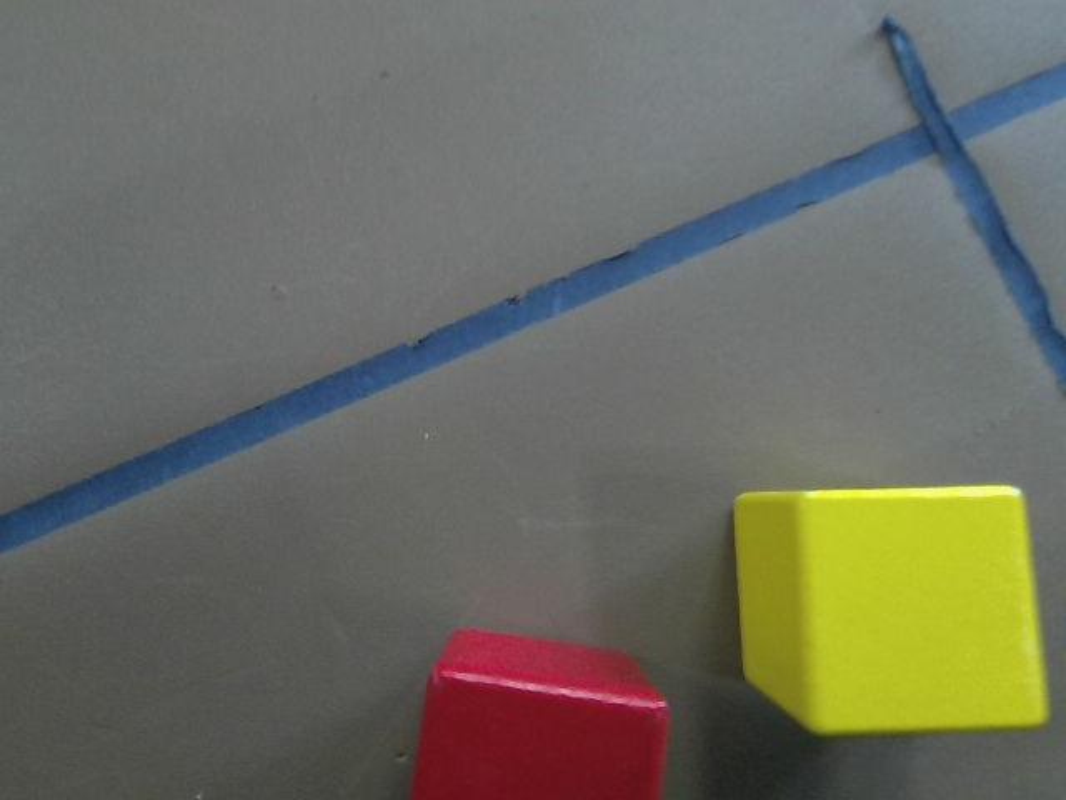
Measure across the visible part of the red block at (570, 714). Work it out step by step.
Actual span ≈ 4.9 cm
Edges: (422, 714), (667, 714)
Span in the image = 667 − 422 = 245 px
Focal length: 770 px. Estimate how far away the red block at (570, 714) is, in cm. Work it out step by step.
Depth = focal length × actual span / span in the image = 770 × 4.9 / 245 = 15.4 cm
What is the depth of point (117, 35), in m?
0.226
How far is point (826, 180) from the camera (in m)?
0.224
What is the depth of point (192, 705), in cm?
20.3
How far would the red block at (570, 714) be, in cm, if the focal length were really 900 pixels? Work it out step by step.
Depth = focal length × actual span / span in the image = 900 × 4.9 / 245 = 18.0 cm
